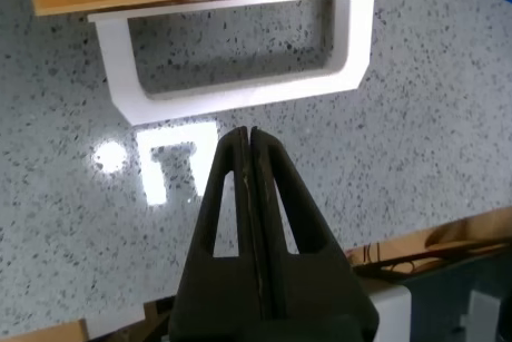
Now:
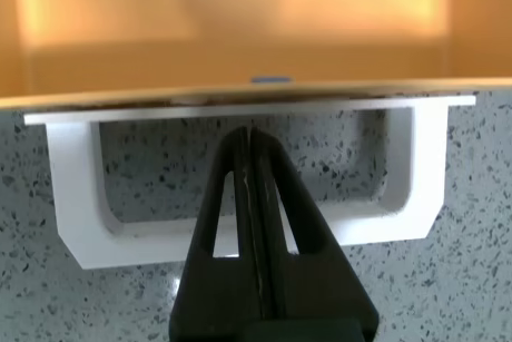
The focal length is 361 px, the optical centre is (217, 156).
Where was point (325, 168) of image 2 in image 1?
[289, 46]
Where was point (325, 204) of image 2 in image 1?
[289, 74]
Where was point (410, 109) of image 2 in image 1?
out of view
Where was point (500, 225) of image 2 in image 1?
[410, 82]
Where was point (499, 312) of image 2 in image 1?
[405, 143]
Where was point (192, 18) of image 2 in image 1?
out of view
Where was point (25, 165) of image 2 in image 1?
[64, 58]
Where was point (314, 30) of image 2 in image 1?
out of view
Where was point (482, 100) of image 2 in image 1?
out of view
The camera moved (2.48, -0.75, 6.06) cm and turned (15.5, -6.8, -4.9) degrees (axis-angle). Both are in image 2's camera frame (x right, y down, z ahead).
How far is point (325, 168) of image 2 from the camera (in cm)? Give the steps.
Same point in image 1: (289, 46)
Lens distortion: small
With the camera's turn undone = (289, 46) rotated by (-15.5, 6.8, 4.9) degrees = (336, 153)
Parallax in y = 153 − 168 = -15 px
Pixels from centre = 153 − 156 = -3 px
Depth = (focal length × move down − pixels from centre × move ahead) / parallax = (361 × (-0.75) − (-3) × 6.06) / (-15) = (-270.75 − (-18.18)) / (-15) = -252.57 / (-15) = 16.8 cm
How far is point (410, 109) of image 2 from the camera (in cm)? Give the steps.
Same point in image 1: out of view, so can't triangulate
Depth by eye ≈ 13.6 cm
